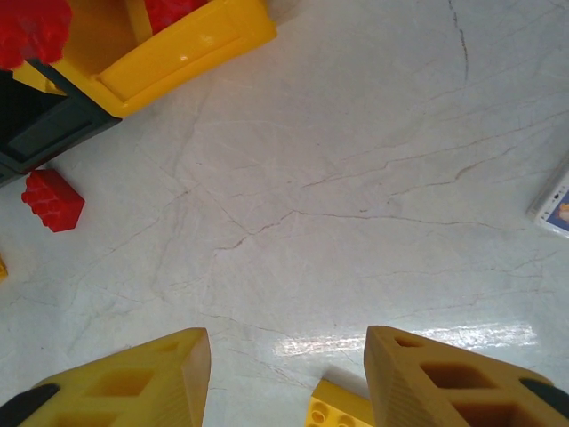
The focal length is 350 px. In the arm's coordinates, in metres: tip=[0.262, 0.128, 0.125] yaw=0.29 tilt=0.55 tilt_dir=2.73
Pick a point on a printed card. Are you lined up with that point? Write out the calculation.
Printed card: at (556, 200)
Going straight down, the gripper lands at: (372, 255)
Gap right in the picture: about 0.078 m
Gap up in the picture: about 0.033 m
Picture right, in the arm's axes = (cos(yaw), sin(yaw)) = (cos(0.29), sin(0.29)) = (0.958, 0.286)
Picture up, in the arm's axes = (-sin(yaw), cos(yaw)) = (-0.286, 0.958)
Move = gap right * picture right + gap up * picture up = 0.078 * (0.958, 0.286) + 0.033 * (-0.286, 0.958) = (0.065, 0.054) m
Target = tip + move = (0.262, 0.128) + (0.065, 0.054) = (0.327, 0.182) m
Length of the move = sqrt(0.065^2 + 0.054^2) = 0.085 m
Lined up (within 0.02 m)? 0.085 >= 0.02, so no
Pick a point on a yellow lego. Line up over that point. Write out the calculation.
Yellow lego: at (342, 411)
Going straight down, the gripper lands at: (372, 255)
Gap right in the picture: about -0.013 m
Gap up in the picture: about -0.089 m
Picture right, in the arm's axes = (cos(yaw), sin(yaw)) = (cos(0.29), sin(0.29)) = (0.958, 0.286)
Picture up, in the arm's axes = (-sin(yaw), cos(yaw)) = (-0.286, 0.958)
Move = gap right * picture right + gap up * picture up = -0.013 * (0.958, 0.286) + (-0.089) * (-0.286, 0.958) = (0.013, -0.089) m
Target = tip + move = (0.262, 0.128) + (0.013, -0.089) = (0.275, 0.039) m
Length of the move = sqrt(0.013^2 + (-0.089)^2) = 0.090 m
Lined up to begin with (within 0.02 m)? 0.090 >= 0.02, so no
